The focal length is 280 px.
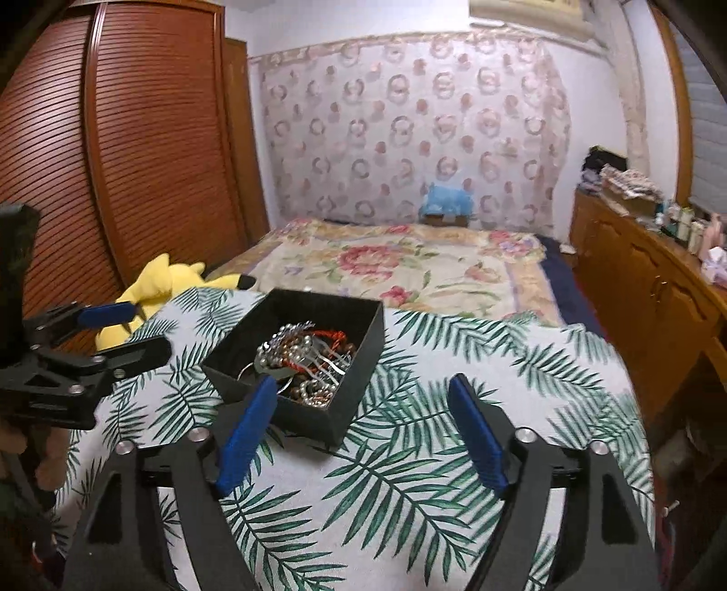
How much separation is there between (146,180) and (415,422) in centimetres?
114.0

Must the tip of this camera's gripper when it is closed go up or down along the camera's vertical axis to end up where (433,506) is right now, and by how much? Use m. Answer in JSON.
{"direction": "down", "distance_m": 0.102}

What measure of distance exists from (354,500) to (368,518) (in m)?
0.018

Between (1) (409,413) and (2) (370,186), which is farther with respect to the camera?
(2) (370,186)

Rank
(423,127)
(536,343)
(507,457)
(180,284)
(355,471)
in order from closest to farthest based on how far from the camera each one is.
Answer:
1. (507,457)
2. (355,471)
3. (536,343)
4. (180,284)
5. (423,127)

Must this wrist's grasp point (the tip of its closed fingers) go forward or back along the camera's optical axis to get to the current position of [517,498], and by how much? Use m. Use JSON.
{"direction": "back", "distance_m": 0.084}

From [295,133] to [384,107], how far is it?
0.729m

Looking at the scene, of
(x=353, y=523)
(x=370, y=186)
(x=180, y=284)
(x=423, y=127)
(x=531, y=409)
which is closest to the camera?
(x=353, y=523)

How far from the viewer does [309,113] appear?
1.739 metres

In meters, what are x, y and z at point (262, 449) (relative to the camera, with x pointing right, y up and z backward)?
(-0.084, -0.120, -0.202)

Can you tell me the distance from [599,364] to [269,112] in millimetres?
2491

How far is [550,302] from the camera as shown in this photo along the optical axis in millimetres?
788

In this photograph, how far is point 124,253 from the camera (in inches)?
27.66

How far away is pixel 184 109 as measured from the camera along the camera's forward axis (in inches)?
30.74

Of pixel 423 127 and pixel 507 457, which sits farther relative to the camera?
pixel 423 127

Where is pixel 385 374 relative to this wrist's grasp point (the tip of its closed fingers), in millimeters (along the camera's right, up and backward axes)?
(21, -28, -133)

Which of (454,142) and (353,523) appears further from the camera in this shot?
(454,142)

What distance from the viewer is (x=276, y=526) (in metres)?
0.147

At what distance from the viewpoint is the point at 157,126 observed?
0.688 meters

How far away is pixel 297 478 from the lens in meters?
0.181

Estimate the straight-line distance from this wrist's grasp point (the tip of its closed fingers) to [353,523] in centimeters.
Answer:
11.4

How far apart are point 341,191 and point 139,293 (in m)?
1.763

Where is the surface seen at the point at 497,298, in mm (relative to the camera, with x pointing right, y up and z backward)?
(434, 26, -828)

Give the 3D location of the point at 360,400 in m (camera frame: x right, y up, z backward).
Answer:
(-0.002, -0.081, -0.234)

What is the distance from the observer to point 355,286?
0.962m

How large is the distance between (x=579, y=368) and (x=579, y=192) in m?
1.987

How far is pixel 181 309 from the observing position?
15.65 inches
